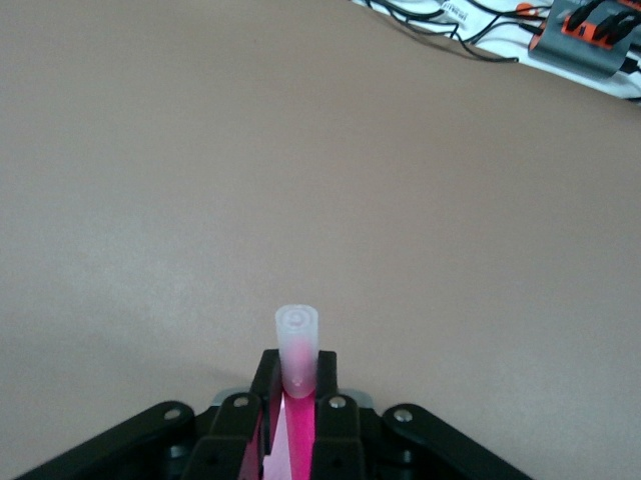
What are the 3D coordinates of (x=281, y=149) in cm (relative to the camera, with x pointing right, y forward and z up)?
(-3.8, 36.0, 8.8)

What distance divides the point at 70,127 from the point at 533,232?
0.434 m

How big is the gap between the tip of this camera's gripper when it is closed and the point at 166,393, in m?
0.174

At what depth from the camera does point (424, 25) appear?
1.383ft

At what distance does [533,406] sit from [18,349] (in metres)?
0.407

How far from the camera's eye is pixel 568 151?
394mm

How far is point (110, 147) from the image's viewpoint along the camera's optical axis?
0.342 metres

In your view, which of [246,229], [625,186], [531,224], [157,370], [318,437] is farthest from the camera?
[625,186]

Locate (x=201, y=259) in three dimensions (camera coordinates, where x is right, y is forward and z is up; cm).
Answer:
(-10.1, 32.3, -1.3)

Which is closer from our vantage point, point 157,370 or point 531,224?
point 157,370

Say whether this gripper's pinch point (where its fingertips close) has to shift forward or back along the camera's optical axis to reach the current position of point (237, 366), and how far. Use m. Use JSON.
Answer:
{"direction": "forward", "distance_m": 0.138}

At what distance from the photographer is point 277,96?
1.232 feet

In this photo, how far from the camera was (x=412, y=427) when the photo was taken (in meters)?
0.105

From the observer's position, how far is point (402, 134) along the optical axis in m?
0.378

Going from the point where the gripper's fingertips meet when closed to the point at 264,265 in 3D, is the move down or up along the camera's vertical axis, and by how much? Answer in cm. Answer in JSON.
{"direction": "up", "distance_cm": 4.4}

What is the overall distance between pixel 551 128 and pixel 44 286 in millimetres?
492

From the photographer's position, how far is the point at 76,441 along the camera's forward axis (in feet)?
0.906

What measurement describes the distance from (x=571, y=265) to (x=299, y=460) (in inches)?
12.33

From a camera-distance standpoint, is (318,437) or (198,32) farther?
(198,32)

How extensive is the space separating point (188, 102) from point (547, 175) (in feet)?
1.167

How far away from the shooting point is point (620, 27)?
0.400 metres

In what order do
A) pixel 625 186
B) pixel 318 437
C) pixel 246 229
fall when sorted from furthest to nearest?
pixel 625 186 > pixel 246 229 > pixel 318 437

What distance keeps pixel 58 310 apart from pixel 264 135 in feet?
0.737

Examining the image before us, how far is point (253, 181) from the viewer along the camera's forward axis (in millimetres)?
348

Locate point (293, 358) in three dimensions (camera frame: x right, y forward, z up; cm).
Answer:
(-1.1, 14.1, -4.2)

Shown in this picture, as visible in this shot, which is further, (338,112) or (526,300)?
(338,112)

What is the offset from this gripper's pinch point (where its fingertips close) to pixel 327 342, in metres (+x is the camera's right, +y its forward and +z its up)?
(0.013, 0.151, -0.018)
